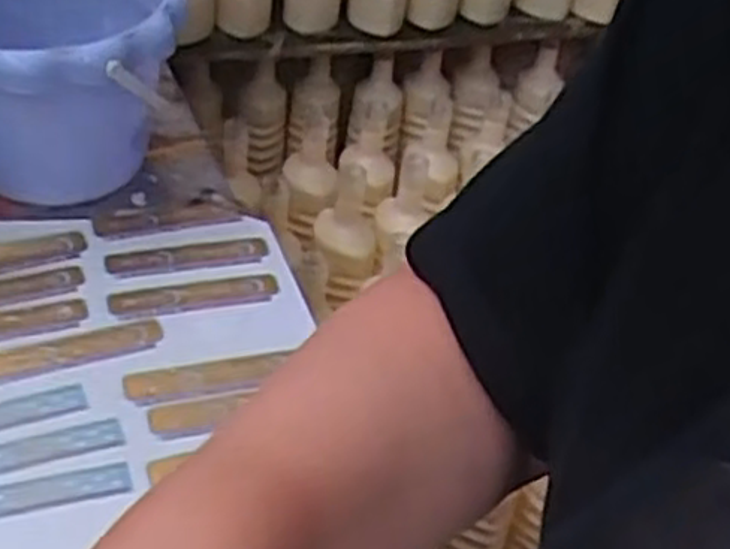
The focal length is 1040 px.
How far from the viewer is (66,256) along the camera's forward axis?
576mm

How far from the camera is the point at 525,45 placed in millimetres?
1505

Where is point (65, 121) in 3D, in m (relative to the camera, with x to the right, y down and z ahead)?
(-0.161, -0.082, 0.551)

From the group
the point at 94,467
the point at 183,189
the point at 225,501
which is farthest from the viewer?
the point at 183,189

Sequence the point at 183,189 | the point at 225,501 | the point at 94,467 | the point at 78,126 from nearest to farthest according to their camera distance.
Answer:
the point at 225,501, the point at 94,467, the point at 78,126, the point at 183,189

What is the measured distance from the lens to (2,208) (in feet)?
1.954

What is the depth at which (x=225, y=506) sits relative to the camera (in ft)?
0.840

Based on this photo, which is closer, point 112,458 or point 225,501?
point 225,501

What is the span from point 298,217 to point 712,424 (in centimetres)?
104.8

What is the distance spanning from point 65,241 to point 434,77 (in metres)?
0.983

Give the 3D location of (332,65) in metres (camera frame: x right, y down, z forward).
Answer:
(-0.047, -0.296, 1.488)

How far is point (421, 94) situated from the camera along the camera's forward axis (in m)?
1.506

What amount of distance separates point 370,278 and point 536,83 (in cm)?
50.8

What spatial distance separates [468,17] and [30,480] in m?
1.146

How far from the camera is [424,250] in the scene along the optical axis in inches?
15.56

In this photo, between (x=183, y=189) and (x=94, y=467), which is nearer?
(x=94, y=467)

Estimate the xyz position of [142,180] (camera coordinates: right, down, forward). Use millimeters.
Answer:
(-136, -58, 629)

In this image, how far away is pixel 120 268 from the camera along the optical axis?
1.869 ft

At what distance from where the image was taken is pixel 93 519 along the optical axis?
1.447 feet

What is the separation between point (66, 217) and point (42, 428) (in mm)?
162

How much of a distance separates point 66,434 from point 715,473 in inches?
12.29

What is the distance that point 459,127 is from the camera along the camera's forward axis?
1.480 meters
